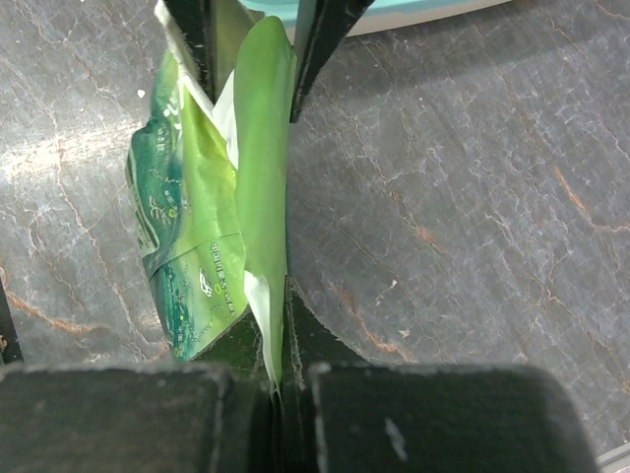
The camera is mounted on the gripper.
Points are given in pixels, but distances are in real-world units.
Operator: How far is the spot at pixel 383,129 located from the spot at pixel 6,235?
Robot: About 348 mm apart.
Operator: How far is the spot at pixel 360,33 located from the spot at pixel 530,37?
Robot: About 197 mm apart.
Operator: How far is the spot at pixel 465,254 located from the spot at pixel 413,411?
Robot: About 420 mm apart.
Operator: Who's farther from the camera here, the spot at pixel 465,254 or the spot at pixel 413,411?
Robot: The spot at pixel 465,254, by depth.
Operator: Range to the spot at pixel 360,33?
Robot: It's 411 mm away.
